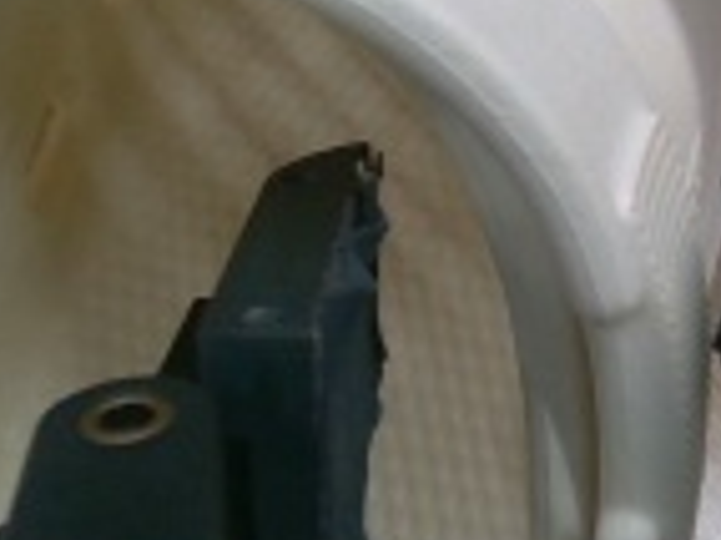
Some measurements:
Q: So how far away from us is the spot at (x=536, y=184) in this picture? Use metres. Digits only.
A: 0.069
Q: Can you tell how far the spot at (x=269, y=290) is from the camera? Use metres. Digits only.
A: 0.078
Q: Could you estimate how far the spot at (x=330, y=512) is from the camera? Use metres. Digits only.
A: 0.078
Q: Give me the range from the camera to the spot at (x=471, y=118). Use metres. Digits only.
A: 0.069
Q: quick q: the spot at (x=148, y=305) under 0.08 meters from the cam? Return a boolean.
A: False
